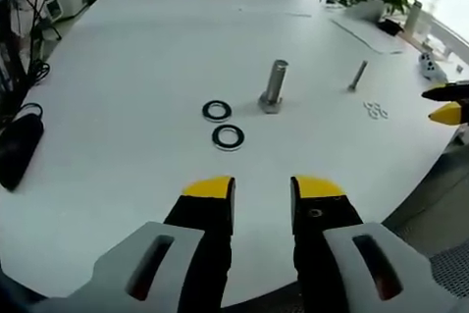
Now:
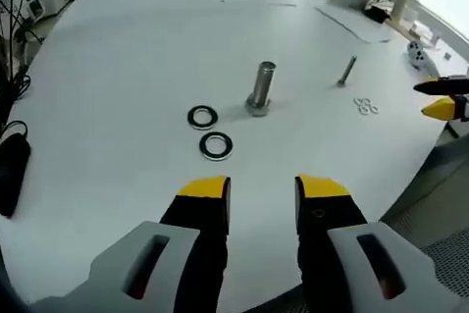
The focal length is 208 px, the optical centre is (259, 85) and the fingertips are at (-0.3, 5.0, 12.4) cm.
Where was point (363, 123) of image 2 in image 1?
[372, 126]
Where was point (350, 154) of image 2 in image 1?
[358, 155]
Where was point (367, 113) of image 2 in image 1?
[377, 117]
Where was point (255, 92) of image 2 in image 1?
[268, 90]
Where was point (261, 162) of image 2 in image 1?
[271, 156]
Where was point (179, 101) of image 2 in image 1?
[193, 98]
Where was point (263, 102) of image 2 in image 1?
[275, 99]
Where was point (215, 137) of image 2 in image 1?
[227, 129]
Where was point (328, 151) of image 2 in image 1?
[336, 151]
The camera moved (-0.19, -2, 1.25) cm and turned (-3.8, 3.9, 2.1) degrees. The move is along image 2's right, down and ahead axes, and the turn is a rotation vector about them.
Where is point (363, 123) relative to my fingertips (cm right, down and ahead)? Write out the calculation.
Same point in image 1: (372, 126)
Lens distortion: significant, but it mostly cancels in the depth
Without the rotation = (372, 126) rotated by (3.8, -3.9, -2.1) degrees = (354, 107)
Disparity in y = 107 - 123 = -16 px
Pixels from centre = 107 - 85 = 22 px
Depth = (focal length * move down - pixels from centre * move ahead) / disparity = (208 * (-2) - 22 * 1.25) / (-16) = (-416 - 27.5) / (-16) = -443.5 / (-16) = 27.7 cm
Right of the camera ~ 15.3 cm
Down from the camera ~ 5.6 cm
From the fingertips = (right, down, depth) - fingertips = (15.3, 5.6, 27.7) - (-0.3, 5.0, 12.4) = (15.6, 0.6, 15.3) cm
If I closed now, would that point be between the fingertips? no
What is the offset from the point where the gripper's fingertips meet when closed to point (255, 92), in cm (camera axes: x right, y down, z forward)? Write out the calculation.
Same point in image 1: (268, 90)
Lens distortion: small
Without the rotation = (268, 90) rotated by (3.8, -3.9, -2.1) degrees = (254, 76)
Disparity in y = 76 - 92 = -16 px
Pixels from centre = 76 - 85 = -9 px
Depth = (focal length * move down - pixels from centre * move ahead) / disparity = (208 * (-2) - (-9) * 1.25) / (-16) = (-416 - (-11.25)) / (-16) = -404.75 / (-16) = 25.3 cm
Right of the camera = (x - centre x) * depth / focal length = (255 - 259) * 25.3 / 208 = -0.5 cm
Down from the camera = (y - centre y) * depth / focal length = (92 - 85) * 25.3 / 208 = 0.9 cm
From the fingertips = (right, down, depth) - fingertips = (-0.5, 0.9, 25.3) - (-0.3, 5.0, 12.4) = (-0.2, -4.1, 12.9) cm
If I closed now, would that point be between the fingertips? no
